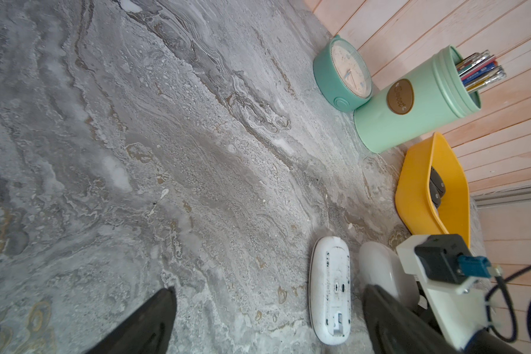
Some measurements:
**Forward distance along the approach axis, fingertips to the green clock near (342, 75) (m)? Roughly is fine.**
0.31

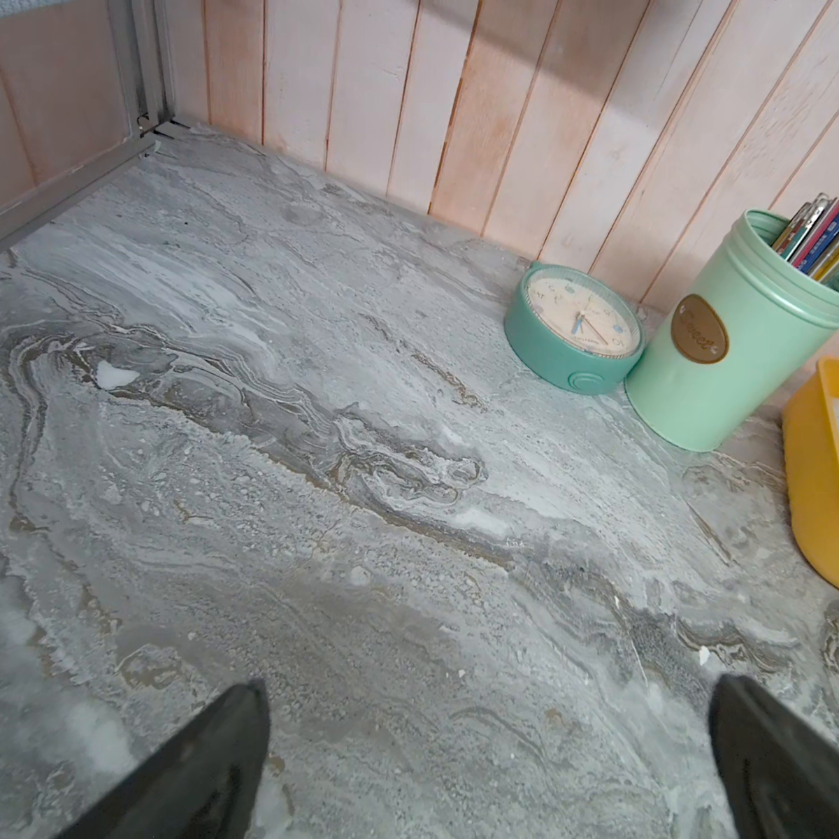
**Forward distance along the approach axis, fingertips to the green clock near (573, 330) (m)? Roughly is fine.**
0.32

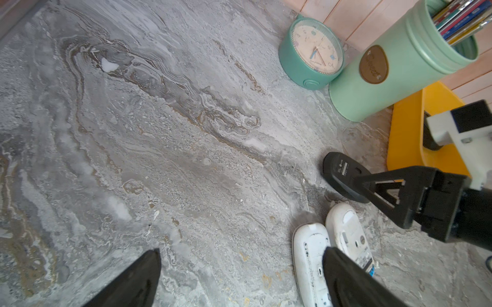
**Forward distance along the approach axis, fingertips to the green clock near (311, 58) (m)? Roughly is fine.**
0.28

